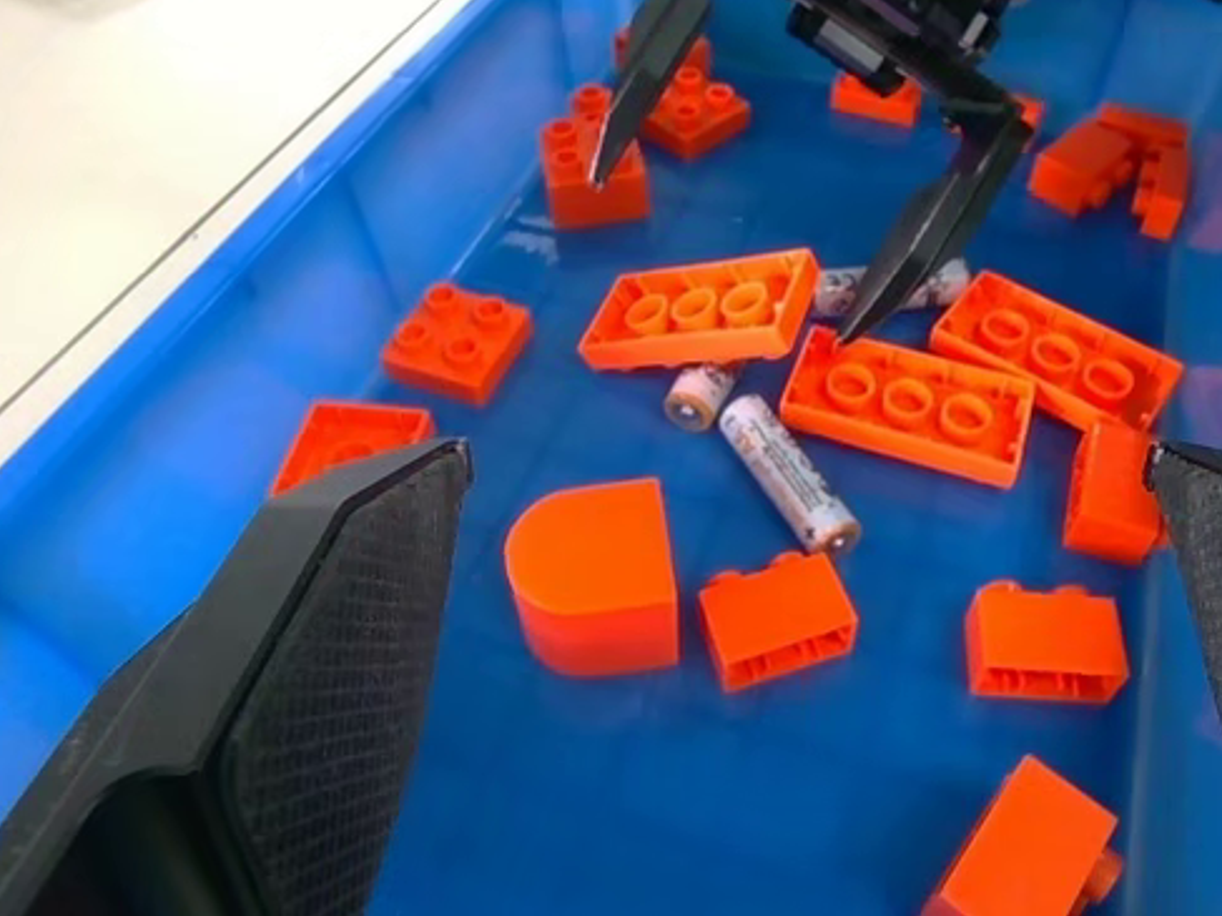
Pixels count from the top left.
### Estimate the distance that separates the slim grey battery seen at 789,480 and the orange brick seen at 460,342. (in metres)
Around 0.091 m.

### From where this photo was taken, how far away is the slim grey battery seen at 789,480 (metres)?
Around 0.227 m.

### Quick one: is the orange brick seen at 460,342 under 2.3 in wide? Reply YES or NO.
YES.

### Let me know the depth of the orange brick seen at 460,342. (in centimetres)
Around 25.1 cm.

